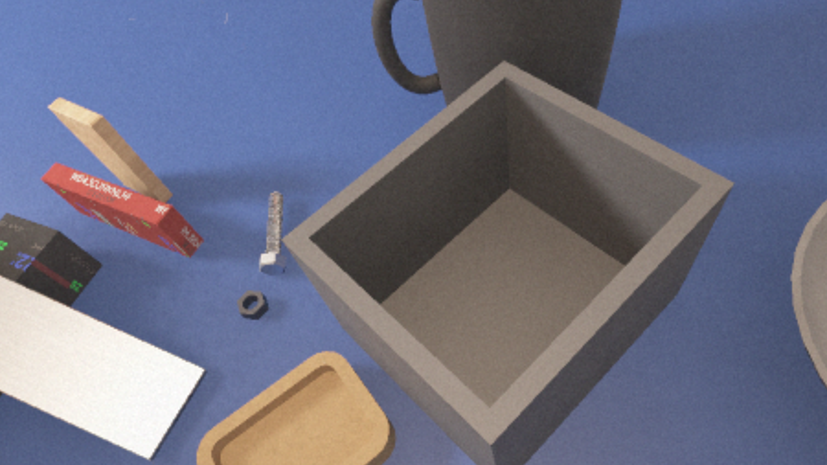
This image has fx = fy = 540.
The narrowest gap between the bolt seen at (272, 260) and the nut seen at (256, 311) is 1.2 cm.
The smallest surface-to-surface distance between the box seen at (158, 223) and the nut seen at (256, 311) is 4.9 cm.
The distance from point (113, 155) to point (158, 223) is 5.4 cm.
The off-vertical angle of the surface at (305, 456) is 90°.
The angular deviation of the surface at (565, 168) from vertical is 0°.
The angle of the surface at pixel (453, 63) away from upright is 3°.
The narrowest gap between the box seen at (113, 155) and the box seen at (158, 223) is 1.1 cm.
